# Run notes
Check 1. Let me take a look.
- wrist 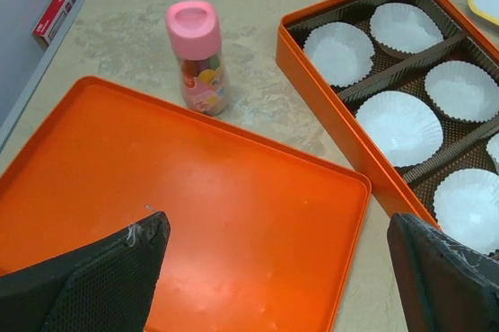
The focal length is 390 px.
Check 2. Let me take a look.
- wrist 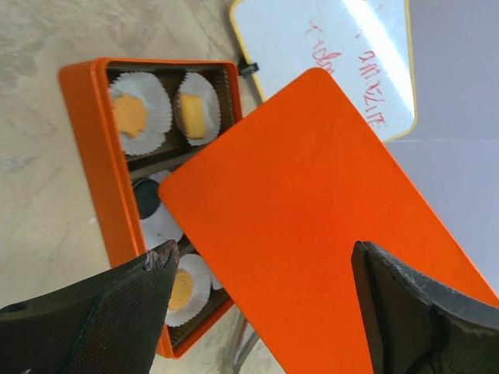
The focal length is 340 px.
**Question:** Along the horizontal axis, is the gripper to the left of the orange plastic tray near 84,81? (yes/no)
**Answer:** No

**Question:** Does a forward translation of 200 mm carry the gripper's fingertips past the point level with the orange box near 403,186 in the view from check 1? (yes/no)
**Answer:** Yes

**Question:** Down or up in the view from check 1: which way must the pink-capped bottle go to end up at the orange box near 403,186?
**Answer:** Down

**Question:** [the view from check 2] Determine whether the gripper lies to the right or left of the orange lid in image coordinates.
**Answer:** Left

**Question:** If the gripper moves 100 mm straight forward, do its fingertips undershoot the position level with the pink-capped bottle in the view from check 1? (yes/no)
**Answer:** Yes

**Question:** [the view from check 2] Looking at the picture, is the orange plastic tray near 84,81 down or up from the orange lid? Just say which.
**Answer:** Up

